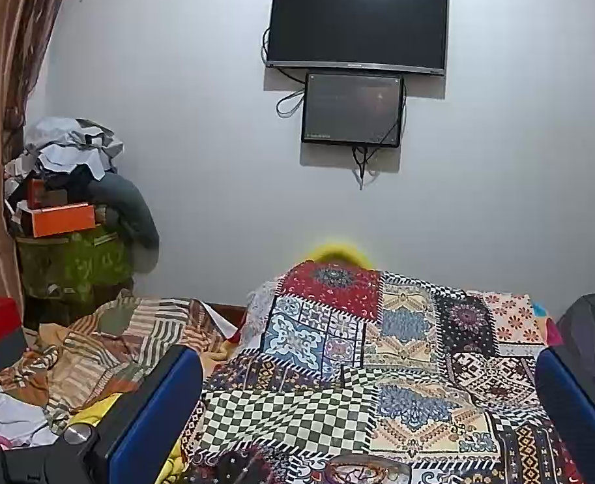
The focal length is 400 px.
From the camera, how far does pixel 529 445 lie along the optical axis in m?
0.416

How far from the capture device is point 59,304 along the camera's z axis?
61.09 inches

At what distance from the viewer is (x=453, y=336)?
85.5cm

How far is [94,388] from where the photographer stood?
77.8cm

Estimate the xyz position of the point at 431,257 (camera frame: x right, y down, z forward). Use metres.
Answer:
(0.578, 0.068, 1.673)

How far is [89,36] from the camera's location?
1.740 meters

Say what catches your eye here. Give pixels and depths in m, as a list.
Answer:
- patchwork bedspread (369, 390): 0.575 m

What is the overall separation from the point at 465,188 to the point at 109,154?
62.30 inches

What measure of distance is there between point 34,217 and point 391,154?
1.496 m

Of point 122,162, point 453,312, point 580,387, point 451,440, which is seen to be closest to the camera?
point 580,387

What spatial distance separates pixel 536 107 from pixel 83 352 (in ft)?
6.144

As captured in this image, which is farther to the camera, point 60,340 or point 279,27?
point 279,27

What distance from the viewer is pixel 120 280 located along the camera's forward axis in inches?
69.93

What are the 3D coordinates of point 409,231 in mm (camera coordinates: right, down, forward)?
(477, -46, 1664)

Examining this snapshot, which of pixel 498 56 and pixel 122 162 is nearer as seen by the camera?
pixel 498 56

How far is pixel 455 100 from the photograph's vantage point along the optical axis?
150.0 centimetres

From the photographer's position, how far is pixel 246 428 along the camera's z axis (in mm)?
529

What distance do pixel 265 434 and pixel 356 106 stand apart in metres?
1.333
